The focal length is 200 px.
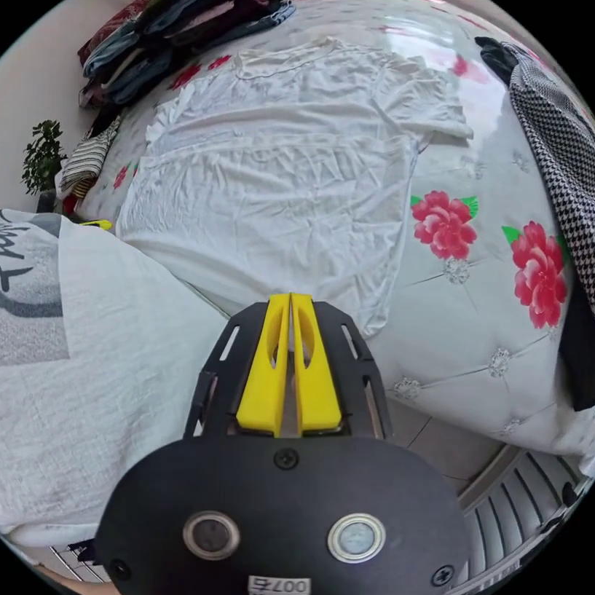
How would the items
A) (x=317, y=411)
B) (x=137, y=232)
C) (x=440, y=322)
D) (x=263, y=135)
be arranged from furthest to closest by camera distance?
(x=137, y=232) > (x=263, y=135) > (x=440, y=322) > (x=317, y=411)

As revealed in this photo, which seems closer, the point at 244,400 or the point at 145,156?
the point at 244,400

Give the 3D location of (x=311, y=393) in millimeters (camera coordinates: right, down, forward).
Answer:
(5, 33, 66)

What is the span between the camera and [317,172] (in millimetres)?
195

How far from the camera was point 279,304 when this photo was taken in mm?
107

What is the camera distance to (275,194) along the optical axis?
0.207m

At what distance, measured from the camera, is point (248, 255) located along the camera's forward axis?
0.211 meters

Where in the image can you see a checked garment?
[576,184]

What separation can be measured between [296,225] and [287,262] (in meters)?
0.039

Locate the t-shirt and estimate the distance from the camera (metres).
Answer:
(277, 184), 0.207 metres

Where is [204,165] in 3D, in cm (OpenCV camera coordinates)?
(-13.1, -19.2, 24.0)

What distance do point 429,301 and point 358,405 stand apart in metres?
0.146

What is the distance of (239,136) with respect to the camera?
0.226 m

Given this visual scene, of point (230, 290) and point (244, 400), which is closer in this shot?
point (244, 400)

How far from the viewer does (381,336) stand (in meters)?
0.176

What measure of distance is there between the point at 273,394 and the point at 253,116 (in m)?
0.334

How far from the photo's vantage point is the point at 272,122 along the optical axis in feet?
0.697

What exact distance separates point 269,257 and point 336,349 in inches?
5.64

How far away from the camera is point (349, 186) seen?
0.187 metres
